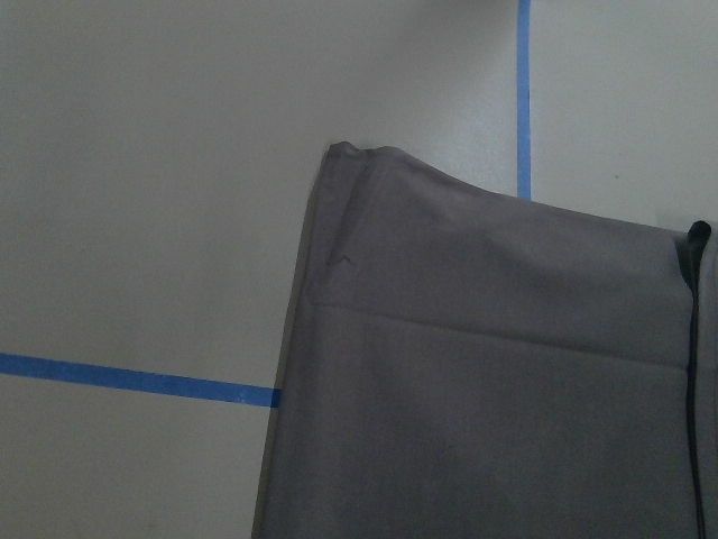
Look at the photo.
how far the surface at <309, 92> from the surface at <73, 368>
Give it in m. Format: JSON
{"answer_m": 0.220}
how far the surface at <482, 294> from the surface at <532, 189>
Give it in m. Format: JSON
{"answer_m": 0.090}
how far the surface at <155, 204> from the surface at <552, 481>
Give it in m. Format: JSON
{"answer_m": 0.279}
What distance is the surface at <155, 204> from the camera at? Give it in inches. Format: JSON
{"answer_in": 12.0}
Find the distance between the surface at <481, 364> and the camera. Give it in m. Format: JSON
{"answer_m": 0.313}
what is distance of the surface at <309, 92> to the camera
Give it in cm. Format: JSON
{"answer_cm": 34.9}
